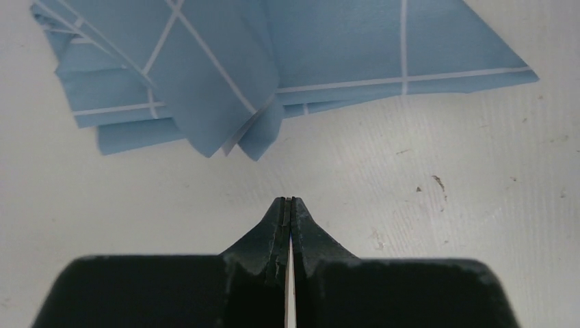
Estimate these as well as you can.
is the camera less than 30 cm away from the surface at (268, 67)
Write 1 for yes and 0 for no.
1

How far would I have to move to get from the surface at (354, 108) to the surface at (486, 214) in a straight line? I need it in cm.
15.1 cm

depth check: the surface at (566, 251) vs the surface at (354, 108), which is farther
The surface at (566, 251)

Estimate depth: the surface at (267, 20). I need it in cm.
18.4 cm

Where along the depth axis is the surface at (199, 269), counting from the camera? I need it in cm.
2.8 cm

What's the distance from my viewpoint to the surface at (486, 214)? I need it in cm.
24.4 cm

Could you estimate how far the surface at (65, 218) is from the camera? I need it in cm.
24.8 cm

